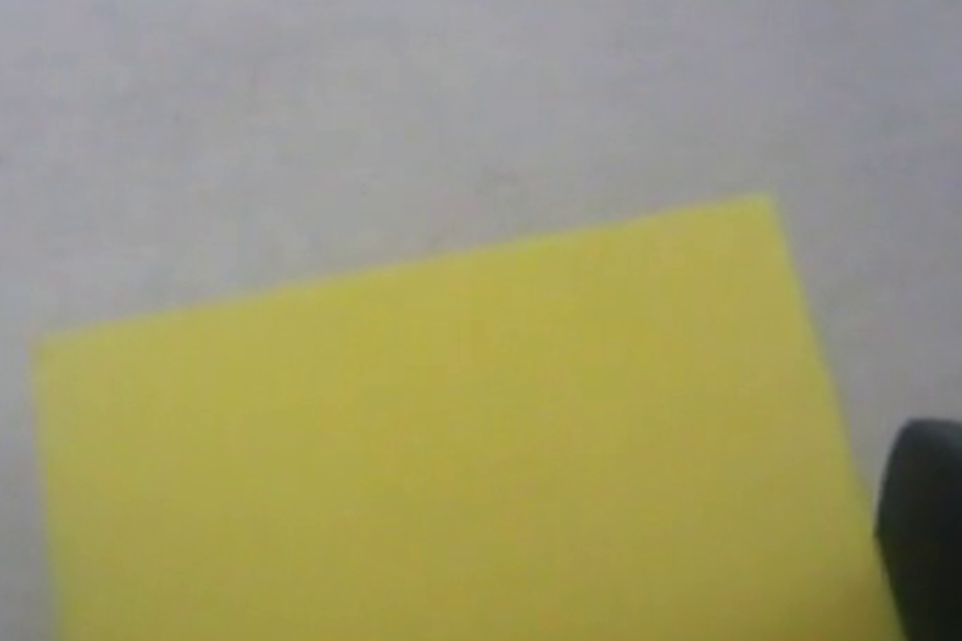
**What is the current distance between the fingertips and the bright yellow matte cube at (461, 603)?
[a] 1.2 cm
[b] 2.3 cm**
[b]

